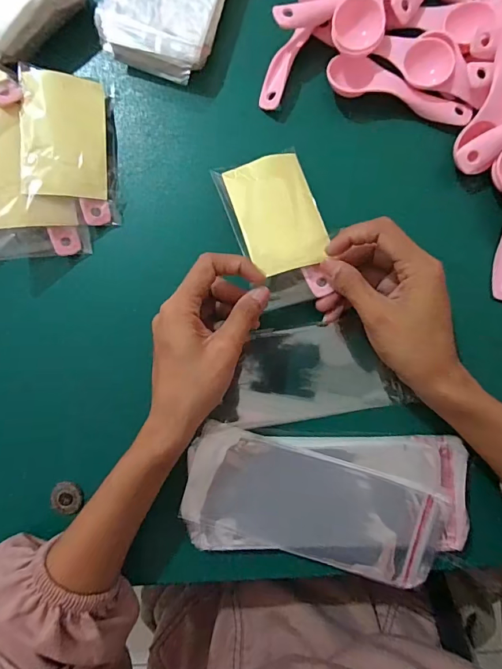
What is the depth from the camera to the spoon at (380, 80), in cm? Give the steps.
Edges: (326, 68), (472, 109)
Real span across the view ~ 11.6 cm
Apparent span = sqrt((472 - 326)**2 + (109 - 68)**2) = 152 px
Focal length ~ 410 px
Distance from the camera = focal length * real span / apparent span = 410 * 11.6 / 152 = 31.3 cm
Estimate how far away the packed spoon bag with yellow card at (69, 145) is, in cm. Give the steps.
Edges: (21, 66), (119, 223)
Real span across the view ~ 14.2 cm
Apparent span = sqrt((119 - 21)**2 + (223 - 66)**2) = 185 px
Distance from the camera = focal length * real span / apparent span = 410 * 14.2 / 185 = 31.5 cm
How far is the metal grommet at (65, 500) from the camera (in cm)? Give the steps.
Edges: (49, 498), (84, 498)
Real span across the view ~ 2.7 cm
Apparent span = 84 - 49 = 35 px
Distance from the camera = focal length * real span / apparent span = 410 * 2.7 / 35 = 31.6 cm
